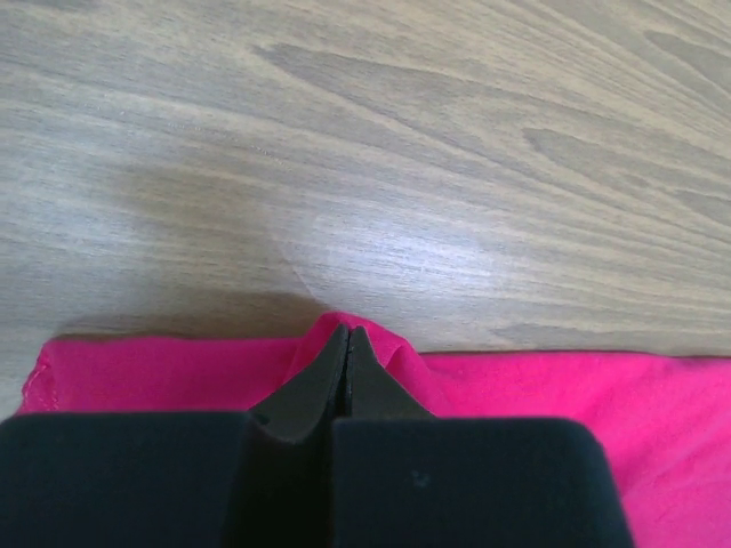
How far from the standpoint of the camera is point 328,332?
173 mm

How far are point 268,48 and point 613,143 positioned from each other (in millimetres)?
176

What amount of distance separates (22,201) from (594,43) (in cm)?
24.6

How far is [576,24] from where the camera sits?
207 millimetres

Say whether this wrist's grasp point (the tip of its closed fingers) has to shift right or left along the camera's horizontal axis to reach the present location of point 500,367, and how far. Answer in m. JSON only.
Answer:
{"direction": "right", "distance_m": 0.070}

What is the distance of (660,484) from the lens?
274 mm

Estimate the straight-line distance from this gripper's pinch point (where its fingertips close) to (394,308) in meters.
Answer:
0.05

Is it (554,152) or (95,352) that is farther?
(554,152)

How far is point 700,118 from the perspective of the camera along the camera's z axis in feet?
0.82

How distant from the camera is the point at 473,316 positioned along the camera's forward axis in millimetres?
209

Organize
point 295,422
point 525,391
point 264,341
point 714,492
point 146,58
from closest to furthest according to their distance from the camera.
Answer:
point 295,422, point 146,58, point 264,341, point 525,391, point 714,492

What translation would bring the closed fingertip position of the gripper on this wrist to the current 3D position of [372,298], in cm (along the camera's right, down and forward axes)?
(0.8, -1.1, 3.9)

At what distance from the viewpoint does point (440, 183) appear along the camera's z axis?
19.2cm

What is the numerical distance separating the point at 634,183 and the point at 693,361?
4.73 inches

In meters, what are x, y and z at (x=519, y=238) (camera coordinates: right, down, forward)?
(0.072, -0.020, 0.212)

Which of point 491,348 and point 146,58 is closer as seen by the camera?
point 146,58

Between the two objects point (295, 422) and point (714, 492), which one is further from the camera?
point (714, 492)

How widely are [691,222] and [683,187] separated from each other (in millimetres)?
22

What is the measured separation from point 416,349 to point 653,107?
0.18 m

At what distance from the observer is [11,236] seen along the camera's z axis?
5.43 inches

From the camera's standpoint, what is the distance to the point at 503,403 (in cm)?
21.9

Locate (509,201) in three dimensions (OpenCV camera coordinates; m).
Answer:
(0.066, -0.036, 0.207)

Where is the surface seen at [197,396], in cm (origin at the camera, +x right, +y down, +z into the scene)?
(-6.1, 4.2, 15.9)

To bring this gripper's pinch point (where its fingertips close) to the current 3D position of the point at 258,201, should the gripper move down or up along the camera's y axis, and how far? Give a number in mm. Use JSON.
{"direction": "up", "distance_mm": 47}

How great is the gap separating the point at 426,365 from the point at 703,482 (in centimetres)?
23.4

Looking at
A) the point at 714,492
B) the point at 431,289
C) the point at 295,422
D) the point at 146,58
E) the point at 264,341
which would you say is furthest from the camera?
the point at 714,492

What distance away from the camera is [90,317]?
14.9cm
